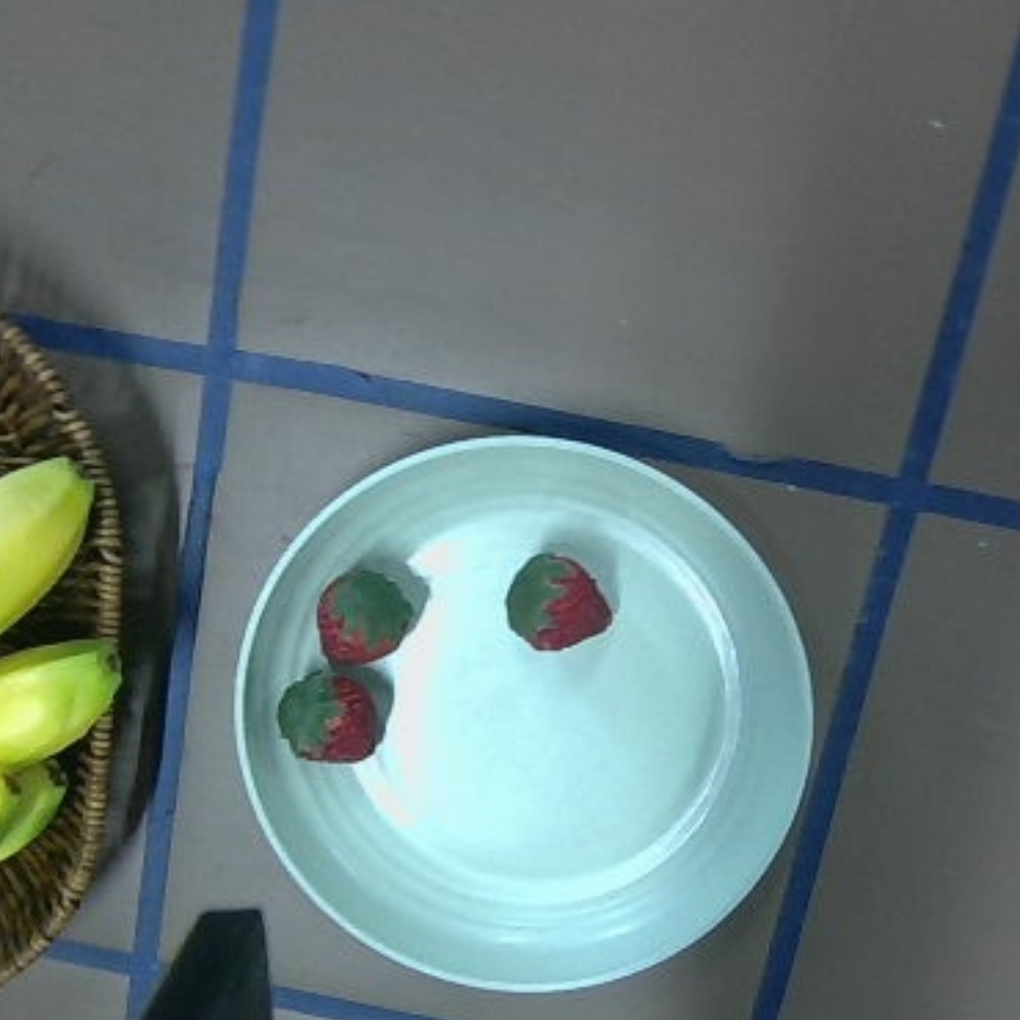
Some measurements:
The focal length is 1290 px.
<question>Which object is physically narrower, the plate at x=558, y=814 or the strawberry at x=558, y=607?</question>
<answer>strawberry</answer>
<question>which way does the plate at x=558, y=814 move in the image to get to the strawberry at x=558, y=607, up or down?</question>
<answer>up</answer>
